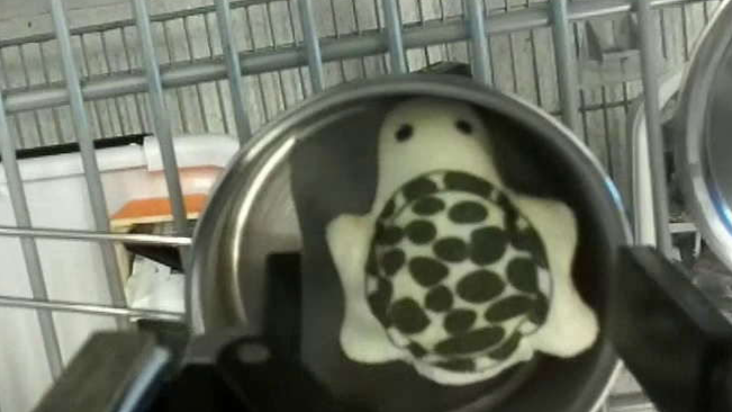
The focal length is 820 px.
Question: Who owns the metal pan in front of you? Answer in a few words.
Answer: Can't tell from the photo.

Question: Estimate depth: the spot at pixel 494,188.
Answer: around 183 mm

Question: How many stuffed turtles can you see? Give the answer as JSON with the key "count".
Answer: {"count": 1}

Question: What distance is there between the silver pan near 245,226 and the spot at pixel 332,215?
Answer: around 20 mm

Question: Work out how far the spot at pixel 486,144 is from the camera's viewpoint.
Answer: around 184 mm

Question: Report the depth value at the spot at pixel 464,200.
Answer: around 183 mm

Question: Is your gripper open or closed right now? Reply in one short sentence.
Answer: My gripper is open.

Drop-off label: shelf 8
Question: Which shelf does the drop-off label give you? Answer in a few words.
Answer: Shelf 8

